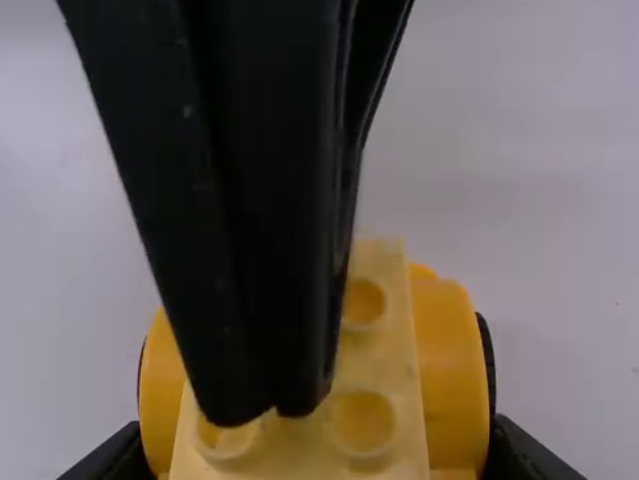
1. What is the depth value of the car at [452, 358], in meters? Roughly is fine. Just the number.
0.08
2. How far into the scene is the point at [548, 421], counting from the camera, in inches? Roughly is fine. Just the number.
4
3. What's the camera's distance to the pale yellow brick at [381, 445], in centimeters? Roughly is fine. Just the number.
6
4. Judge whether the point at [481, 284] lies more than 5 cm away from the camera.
yep
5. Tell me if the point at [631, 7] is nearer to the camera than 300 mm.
yep
